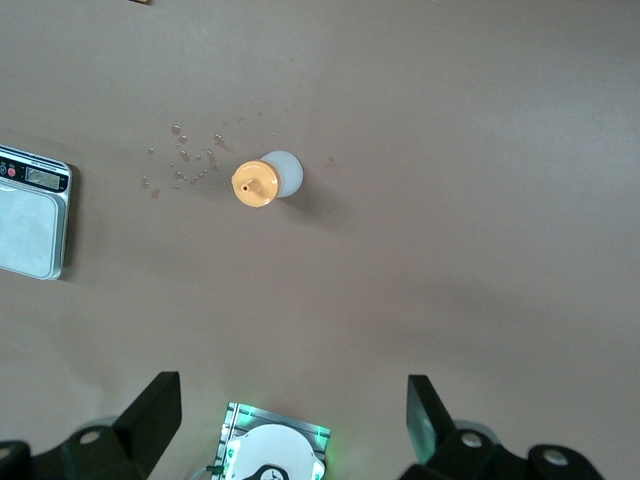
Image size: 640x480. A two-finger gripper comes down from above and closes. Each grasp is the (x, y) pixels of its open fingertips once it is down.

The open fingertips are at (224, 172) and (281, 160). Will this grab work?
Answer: No

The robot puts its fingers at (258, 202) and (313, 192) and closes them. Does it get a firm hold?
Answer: No

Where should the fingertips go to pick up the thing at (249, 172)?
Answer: [[223, 180], [290, 191]]

